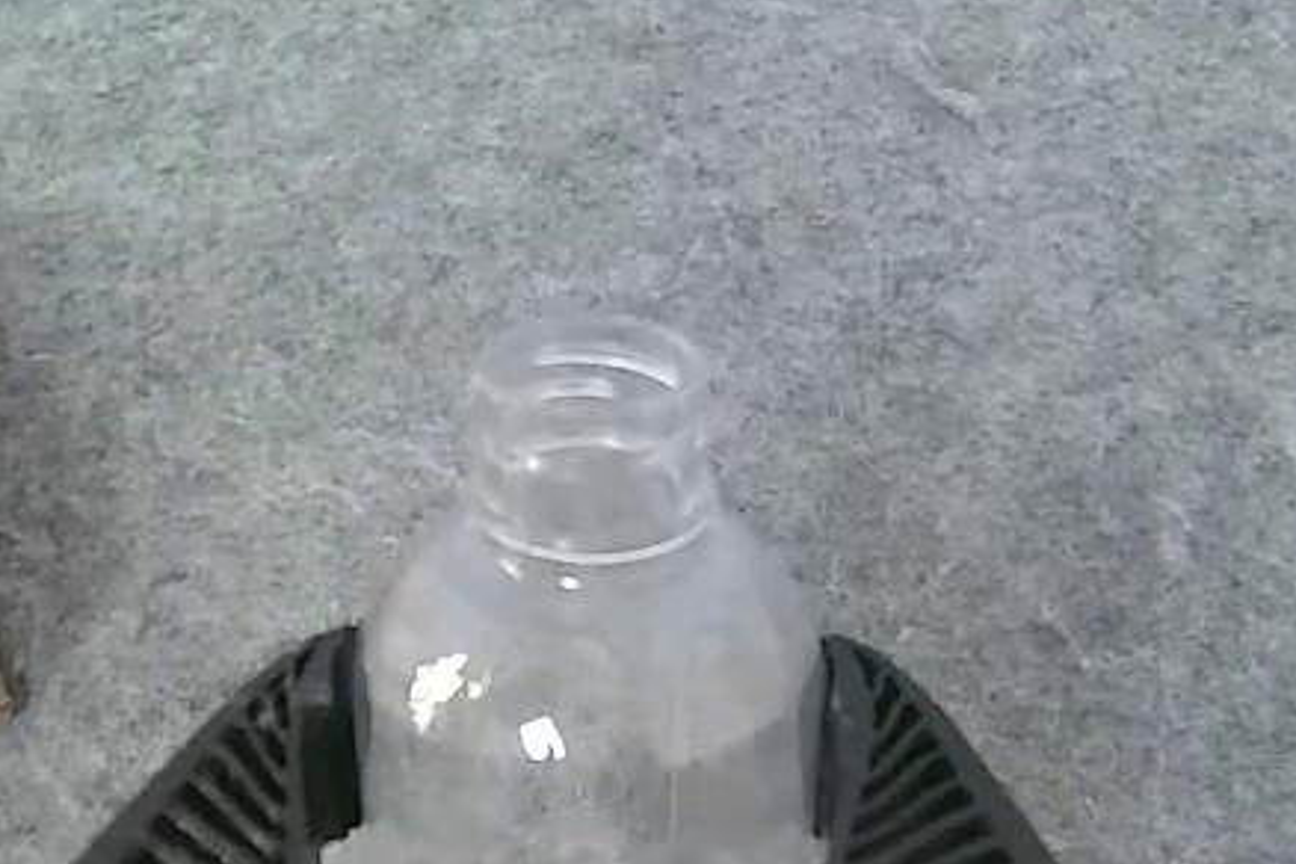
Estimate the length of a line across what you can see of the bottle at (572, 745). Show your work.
Real size: about 4.4 cm
Endpoints: (369, 743), (810, 749)
Apparent size = sqrt((810 - 369)^2 + (749 - 743)^2) = 441 px
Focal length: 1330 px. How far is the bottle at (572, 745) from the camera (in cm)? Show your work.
Distance = focal length * real size / apparent size = 1330 * 4.4 / 441 = 13.3 cm
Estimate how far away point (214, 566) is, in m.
0.261
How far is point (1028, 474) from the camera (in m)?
0.255
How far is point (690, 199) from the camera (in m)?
0.294
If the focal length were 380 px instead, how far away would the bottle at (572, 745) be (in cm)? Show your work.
Distance = focal length * real size / apparent size = 380 * 4.4 / 441 = 3.8 cm
